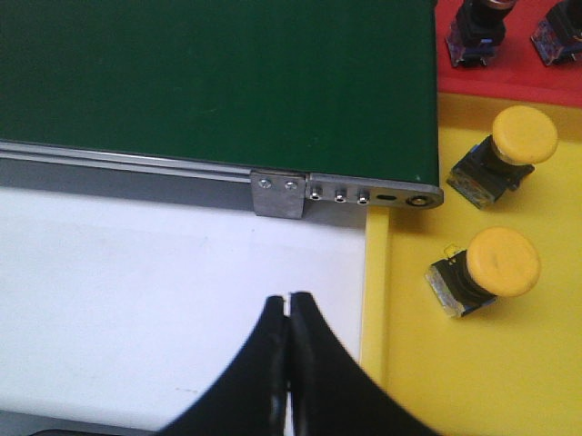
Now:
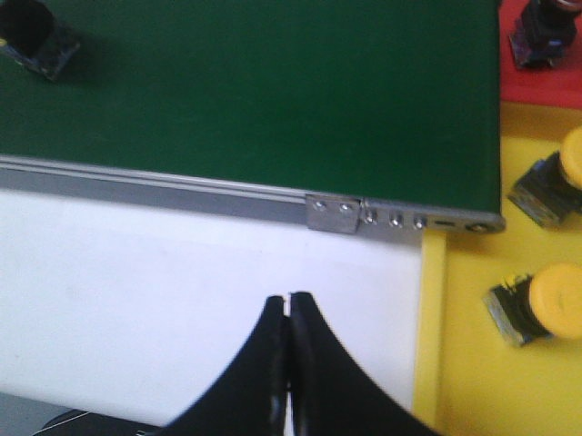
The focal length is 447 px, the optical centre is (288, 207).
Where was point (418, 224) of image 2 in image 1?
[362, 199]
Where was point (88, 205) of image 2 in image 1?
[22, 196]
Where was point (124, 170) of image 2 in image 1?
[59, 148]
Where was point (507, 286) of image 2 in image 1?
[447, 257]
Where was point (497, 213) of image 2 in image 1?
[436, 186]
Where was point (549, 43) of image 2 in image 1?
[481, 41]
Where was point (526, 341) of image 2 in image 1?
[466, 310]
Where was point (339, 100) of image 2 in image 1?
[283, 81]
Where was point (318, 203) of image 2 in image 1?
[263, 180]
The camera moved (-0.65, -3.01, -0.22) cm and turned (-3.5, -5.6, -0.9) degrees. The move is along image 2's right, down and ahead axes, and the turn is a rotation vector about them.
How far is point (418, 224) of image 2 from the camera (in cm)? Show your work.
In image 1: (362, 199)
Lens distortion: small
With the camera's turn undone = (362, 199) rotated by (3.5, 5.6, 0.9) degrees = (408, 173)
Disparity in y = 173 − 224 = -51 px
Pixels from centre = 173 − 207 = -34 px
Depth = (focal length × move down − pixels from centre × move ahead) ÷ disparity = (447 × (-3.01) − (-34) × (-0.22)) ÷ (-51) = (-1345.47 − 7.48) ÷ (-51) = -1352.95 ÷ (-51) = 26.5 cm
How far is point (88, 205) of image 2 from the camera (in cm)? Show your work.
In image 1: (22, 196)
Lens distortion: small
With the camera's turn undone = (22, 196) rotated by (3.5, 5.6, 0.9) degrees = (78, 166)
Disparity in y = 166 − 205 = -39 px
Pixels from centre = 166 − 207 = -41 px
Depth = (focal length × move down − pixels from centre × move ahead) ÷ disparity = (447 × (-3.01) − (-41) × (-0.22)) ÷ (-39) = (-1345.47 − 9.02) ÷ (-39) = -1354.49 ÷ (-39) = 34.7 cm
